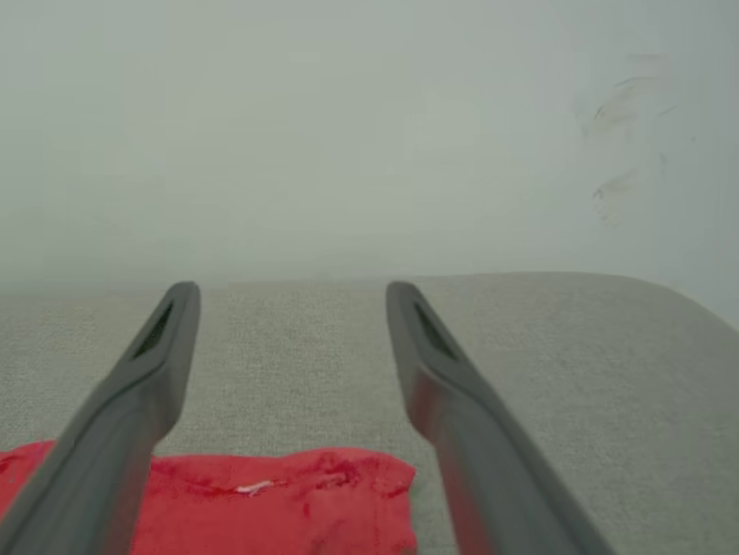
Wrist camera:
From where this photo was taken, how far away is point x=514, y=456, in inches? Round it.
I'd estimate 3 inches.
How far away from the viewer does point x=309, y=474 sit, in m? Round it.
Somewhere near 0.23 metres.
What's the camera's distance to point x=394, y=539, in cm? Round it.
Its depth is about 20 centimetres.
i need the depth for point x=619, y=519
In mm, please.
About 238 millimetres.
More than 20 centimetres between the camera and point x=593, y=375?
Yep
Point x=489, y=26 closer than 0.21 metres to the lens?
Nope
